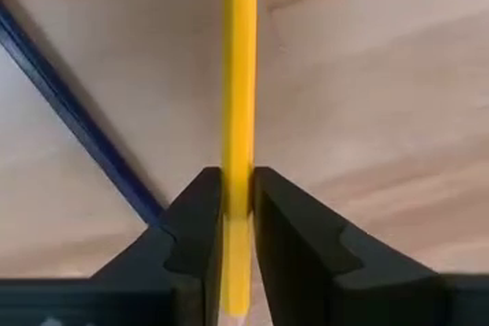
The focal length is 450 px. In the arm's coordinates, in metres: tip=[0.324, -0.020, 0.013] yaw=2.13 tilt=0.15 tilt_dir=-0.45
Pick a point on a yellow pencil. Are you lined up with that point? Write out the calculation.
Yellow pencil: pixel (239, 218)
Spot straight below the gripper: (245, 139)
Offset right in the image ≈ -0.001 m
Offset up in the image ≈ -0.003 m
Image right, in the arm's axes = (cos(yaw), sin(yaw)) = (cos(2.13), sin(2.13)) = (-0.531, 0.848)
Image up, in the arm's axes = (-sin(yaw), cos(yaw)) = (-0.848, -0.531)
Move = offset right * image right + offset up * image up = -0.001 * (-0.531, 0.848) + (-0.003) * (-0.848, -0.531) = (0.003, 0.001) m
New position = tip + move = (0.324, -0.020) + (0.003, 0.001) = (0.327, -0.019) m
Distance to move = sqrt(0.003^2 + 0.001^2) = 0.003 m
Lined up (within 0.02 m)? 0.003 < 0.02, so yes
